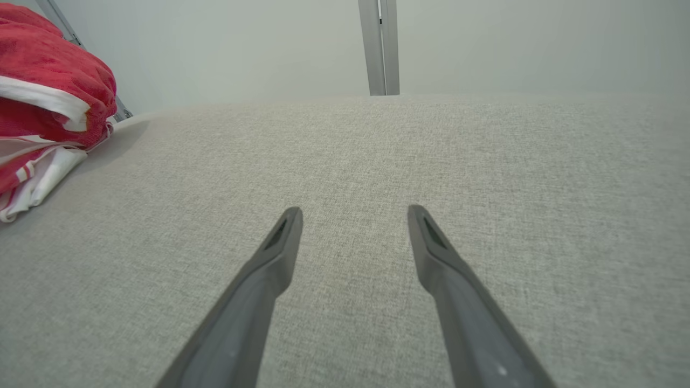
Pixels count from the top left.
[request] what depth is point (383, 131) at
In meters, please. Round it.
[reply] 0.24
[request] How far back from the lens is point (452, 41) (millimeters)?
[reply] 504
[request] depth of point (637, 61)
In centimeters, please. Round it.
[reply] 42
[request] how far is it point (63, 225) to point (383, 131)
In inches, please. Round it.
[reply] 11
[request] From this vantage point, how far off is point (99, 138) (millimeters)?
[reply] 362
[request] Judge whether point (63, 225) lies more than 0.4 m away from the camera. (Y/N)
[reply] N
